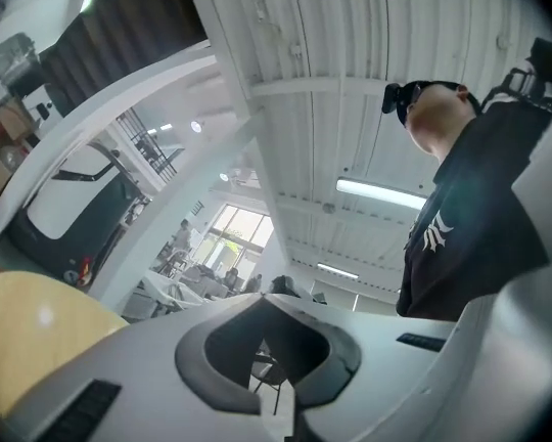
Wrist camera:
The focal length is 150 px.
Between the point at x=185, y=242 and the point at x=351, y=114, the one lying at greater depth is the point at x=185, y=242.
Relative to the camera, the point at x=216, y=151 sits at a depth of 1.13 meters.
In this image, the depth of the point at x=364, y=254 is roughly 3.22 meters.
In camera coordinates, the point at x=267, y=185 has a depth of 2.29 meters.
Seen from the camera, the point at x=356, y=257 lies at a depth of 3.47 meters.
From the point at x=351, y=114 to the point at x=356, y=257 it is 3.17 meters.
From where the picture was taken, the point at x=204, y=293 is about 2.06 meters away.
